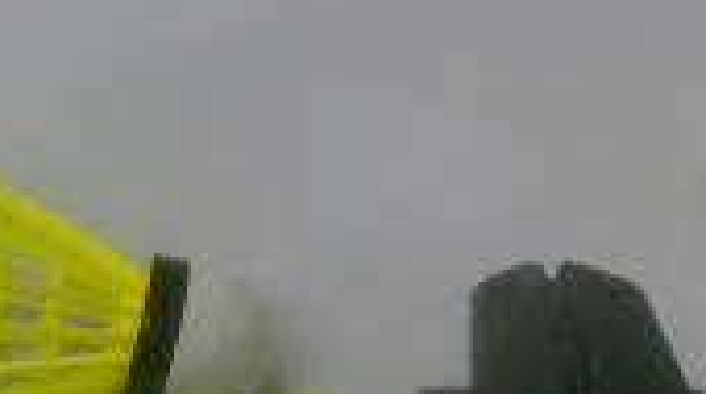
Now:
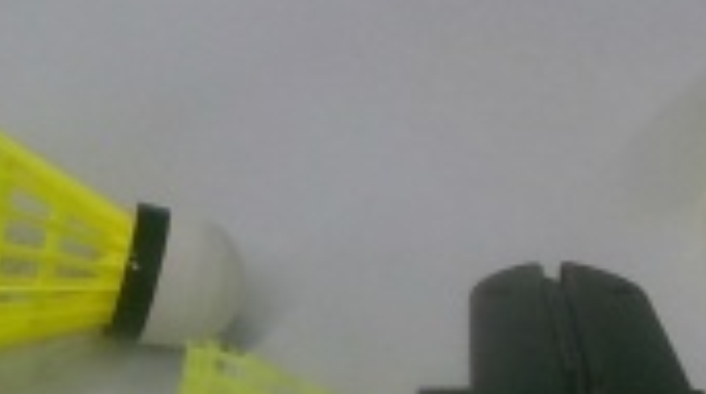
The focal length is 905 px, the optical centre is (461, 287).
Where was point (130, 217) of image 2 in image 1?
[145, 273]
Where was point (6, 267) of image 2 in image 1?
[1, 336]
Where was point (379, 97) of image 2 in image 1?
[427, 117]
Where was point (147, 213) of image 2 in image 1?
[164, 268]
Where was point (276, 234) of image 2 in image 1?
[311, 278]
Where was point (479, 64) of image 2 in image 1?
[538, 77]
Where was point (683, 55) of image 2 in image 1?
out of view
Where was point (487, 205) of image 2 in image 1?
[548, 242]
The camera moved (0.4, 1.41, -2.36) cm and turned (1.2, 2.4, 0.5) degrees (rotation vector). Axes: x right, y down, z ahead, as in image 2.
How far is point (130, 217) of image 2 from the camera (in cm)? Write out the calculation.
Match in image 1: (145, 273)
Lens distortion: small
Corrected for the turn = (145, 273) rotated by (-1.2, -2.4, -0.5) degrees = (102, 295)
Disparity in y = 295 - 217 = 78 px
Pixels from centre = 295 - 287 = 8 px
Depth = (focal length × move down - pixels from centre × move ahead) / disparity = (905 × 1.41 - 8 × (-2.36)) / 78 = (1276.05 - (-18.88)) / 78 = 1294.93 / 78 = 16.6 cm
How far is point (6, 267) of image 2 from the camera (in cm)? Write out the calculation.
Match in image 1: (1, 336)
Lens distortion: small
Corrected for the turn = (1, 336) rotated by (-1.2, -2.4, -0.5) degrees = (-48, 361)
Disparity in y = 361 - 267 = 94 px
Pixels from centre = 361 - 287 = 74 px
Depth = (focal length × move down - pixels from centre × move ahead) / disparity = (905 × 1.41 - 74 × (-2.36)) / 94 = (1276.05 - (-174.64)) / 94 = 1450.69 / 94 = 15.4 cm
